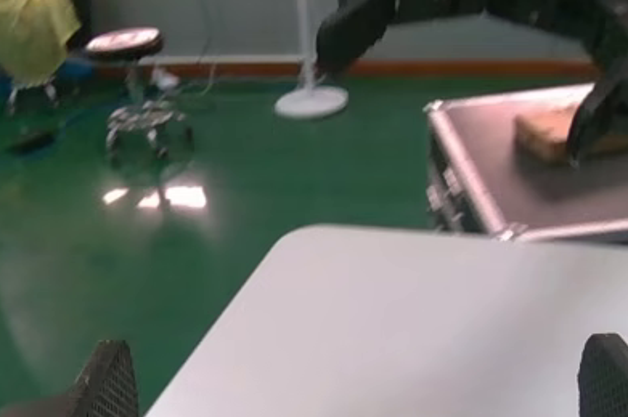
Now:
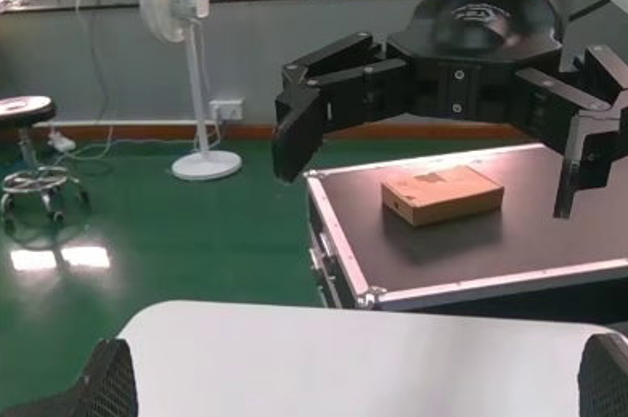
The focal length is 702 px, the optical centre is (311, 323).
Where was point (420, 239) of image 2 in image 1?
[557, 176]
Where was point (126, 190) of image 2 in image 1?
[228, 128]
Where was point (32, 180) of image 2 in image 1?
[138, 116]
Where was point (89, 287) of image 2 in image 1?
[194, 225]
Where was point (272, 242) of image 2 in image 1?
[378, 182]
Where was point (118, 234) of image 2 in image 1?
[221, 173]
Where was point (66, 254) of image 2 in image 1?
[169, 193]
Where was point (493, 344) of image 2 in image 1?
out of view
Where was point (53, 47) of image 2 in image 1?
out of view
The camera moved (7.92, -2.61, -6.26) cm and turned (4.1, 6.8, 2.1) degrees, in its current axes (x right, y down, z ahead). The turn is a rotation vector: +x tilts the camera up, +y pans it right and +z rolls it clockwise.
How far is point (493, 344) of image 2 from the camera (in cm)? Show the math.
Same point in image 1: out of view, so can't triangulate
Depth by eye ≈ 80.4 cm
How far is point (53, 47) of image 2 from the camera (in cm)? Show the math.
Same point in image 1: out of view, so can't triangulate
Depth by eye ≈ 359.8 cm
